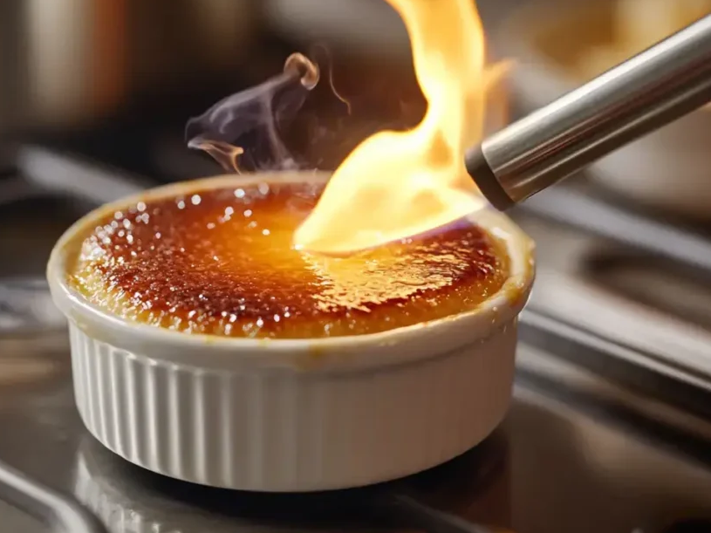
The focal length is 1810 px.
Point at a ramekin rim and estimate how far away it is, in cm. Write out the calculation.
Pixel: (290, 346)
Edges: (50, 289), (525, 296)
Span in the image = sqrt((525 - 50)^2 + (296 - 289)^2) = 475 px
Physical span: about 9.2 cm
Depth = focal length * physical span / span in the image = 1810 * 9.2 / 475 = 35.1 cm
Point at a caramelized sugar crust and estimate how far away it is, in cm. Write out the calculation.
Pixel: (271, 276)
Edges: (68, 265), (504, 280)
Span in the image = sqrt((504 - 68)^2 + (280 - 265)^2) = 436 px
Physical span: about 8.9 cm
Depth = focal length * physical span / span in the image = 1810 * 8.9 / 436 = 36.9 cm
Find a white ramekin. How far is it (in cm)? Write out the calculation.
Pixel: (294, 384)
Edges: (76, 384), (512, 379)
Span in the image = sqrt((512 - 76)^2 + (384 - 379)^2) = 436 px
Physical span: about 8.4 cm
Depth = focal length * physical span / span in the image = 1810 * 8.4 / 436 = 34.9 cm
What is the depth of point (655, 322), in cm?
42.4
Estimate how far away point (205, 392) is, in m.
0.347
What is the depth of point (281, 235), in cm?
39.0
